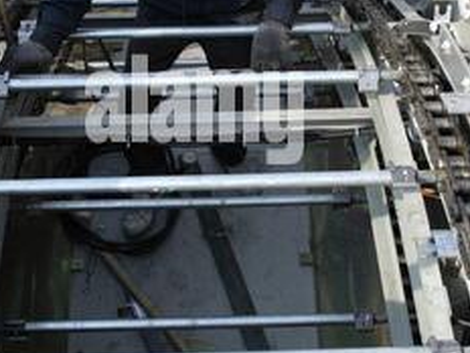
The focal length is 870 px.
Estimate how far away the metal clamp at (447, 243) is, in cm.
246.3
